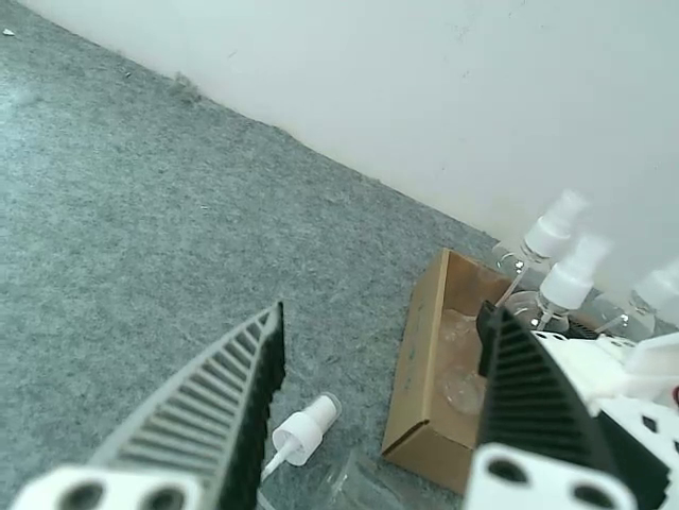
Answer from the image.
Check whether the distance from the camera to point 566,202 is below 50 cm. Yes.
